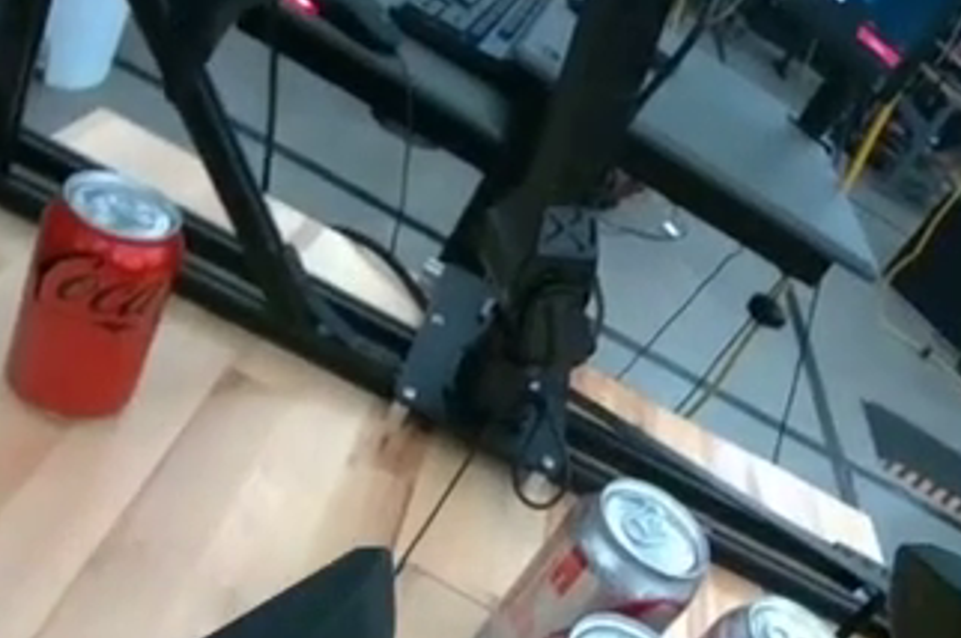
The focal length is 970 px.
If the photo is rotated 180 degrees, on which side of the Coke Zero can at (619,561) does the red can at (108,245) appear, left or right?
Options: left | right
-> right
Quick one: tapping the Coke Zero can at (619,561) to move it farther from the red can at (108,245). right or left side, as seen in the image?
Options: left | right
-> left
